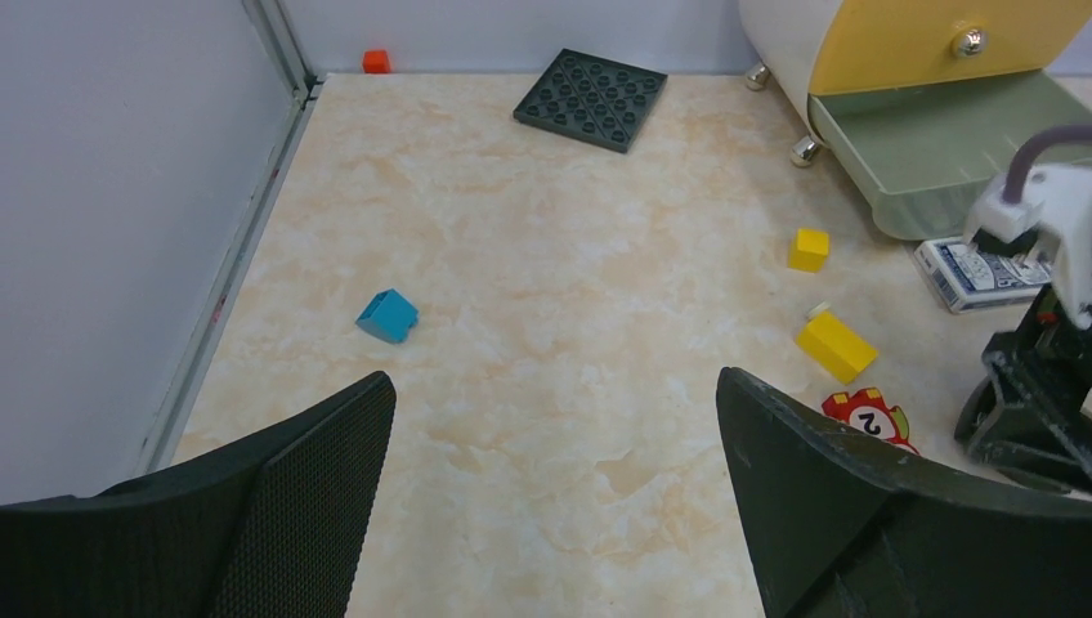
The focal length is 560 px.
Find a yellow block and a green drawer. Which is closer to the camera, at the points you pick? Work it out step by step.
Yellow block: at (832, 344), depth ≈ 41.3 cm
Green drawer: at (922, 140), depth ≈ 53.6 cm
Compare the depths: 41.3 < 53.6
Answer: yellow block
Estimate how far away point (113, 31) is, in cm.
41.6
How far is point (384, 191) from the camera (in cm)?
54.0
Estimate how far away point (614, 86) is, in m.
0.609
